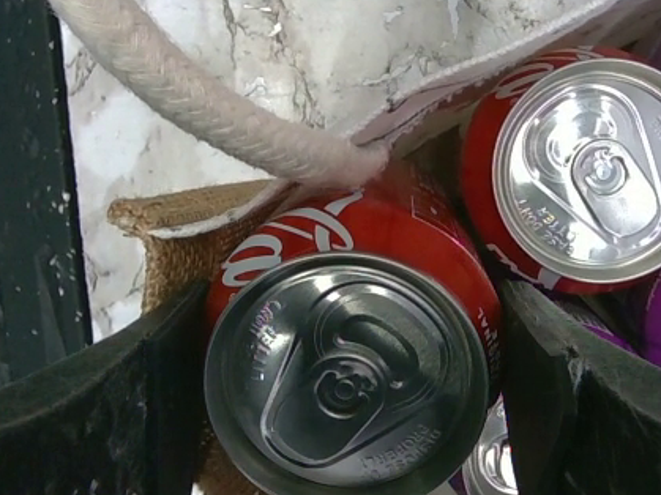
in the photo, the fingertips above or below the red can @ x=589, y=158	below
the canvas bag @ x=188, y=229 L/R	left
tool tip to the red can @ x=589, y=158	64 millimetres
